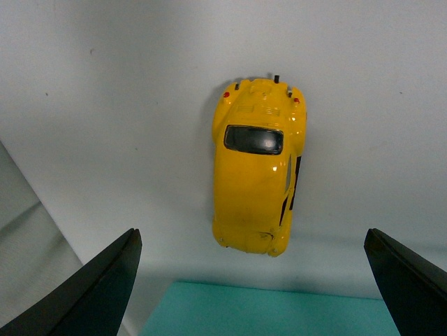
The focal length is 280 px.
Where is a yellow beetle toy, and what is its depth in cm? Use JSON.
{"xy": [255, 175], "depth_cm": 12.3}
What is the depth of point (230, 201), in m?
0.133
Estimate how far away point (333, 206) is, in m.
0.170
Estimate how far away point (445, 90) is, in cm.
12.8
